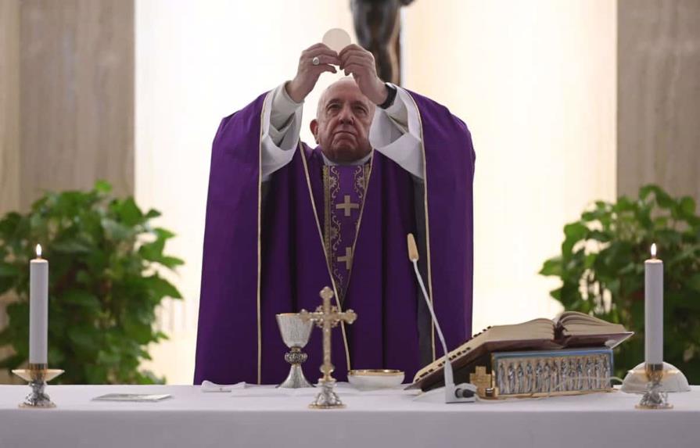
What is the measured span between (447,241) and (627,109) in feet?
20.8

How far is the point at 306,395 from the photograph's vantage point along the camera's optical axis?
505cm

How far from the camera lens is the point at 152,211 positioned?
453 inches

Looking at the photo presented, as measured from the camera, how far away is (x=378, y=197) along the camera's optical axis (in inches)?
274

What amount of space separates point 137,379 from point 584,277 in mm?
2328

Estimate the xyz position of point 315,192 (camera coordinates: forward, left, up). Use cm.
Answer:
(713, 11, 10)

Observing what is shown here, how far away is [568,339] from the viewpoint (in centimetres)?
487

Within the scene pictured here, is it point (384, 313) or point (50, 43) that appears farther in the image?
point (50, 43)

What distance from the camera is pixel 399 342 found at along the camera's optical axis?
6.73m

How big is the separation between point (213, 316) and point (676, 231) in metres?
5.21

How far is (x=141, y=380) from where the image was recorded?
38.5 feet

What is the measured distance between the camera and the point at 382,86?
6.60 m

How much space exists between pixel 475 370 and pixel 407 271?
2106mm

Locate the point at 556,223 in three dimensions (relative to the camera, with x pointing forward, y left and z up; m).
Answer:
(13.95, -1.25, 0.00)

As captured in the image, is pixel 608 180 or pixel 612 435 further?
pixel 608 180

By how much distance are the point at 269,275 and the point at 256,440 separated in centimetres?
233

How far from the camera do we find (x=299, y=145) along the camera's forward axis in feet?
22.7

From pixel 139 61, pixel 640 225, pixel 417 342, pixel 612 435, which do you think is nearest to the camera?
pixel 612 435

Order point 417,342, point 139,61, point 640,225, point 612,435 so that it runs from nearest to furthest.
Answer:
point 612,435
point 417,342
point 640,225
point 139,61

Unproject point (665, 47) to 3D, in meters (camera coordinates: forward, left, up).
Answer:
(12.66, -1.73, 0.97)

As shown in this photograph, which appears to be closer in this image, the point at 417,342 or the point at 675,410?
the point at 675,410

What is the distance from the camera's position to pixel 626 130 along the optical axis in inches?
502

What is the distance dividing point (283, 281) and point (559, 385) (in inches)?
74.5
